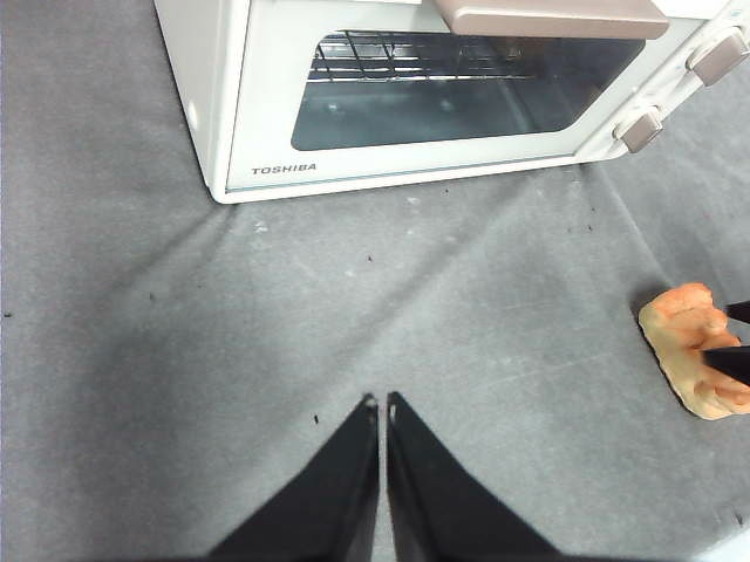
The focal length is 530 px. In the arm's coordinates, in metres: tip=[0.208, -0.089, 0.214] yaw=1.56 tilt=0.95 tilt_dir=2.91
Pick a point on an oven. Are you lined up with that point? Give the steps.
Oven: pixel (447, 94)
Where the gripper would land, going straight down: (280, 512)
Gap right in the picture ~ 0.103 m
Gap up in the picture ~ 0.330 m
Picture right, in the arm's axes = (cos(yaw), sin(yaw)) = (cos(1.56), sin(1.56)) = (0.011, 1.000)
Picture up, in the arm's axes = (-sin(yaw), cos(yaw)) = (-1.000, 0.011)
Move = gap right * picture right + gap up * picture up = 0.103 * (0.011, 1.000) + 0.330 * (-1.000, 0.011) = (-0.329, 0.107) m
New position = tip + move = (0.208, -0.089) + (-0.329, 0.107) = (-0.121, 0.018) m
Length of the move = sqrt((-0.329)**2 + 0.107**2) = 0.346 m
Lined up (within 0.02 m)? 0.346 >= 0.02, so no
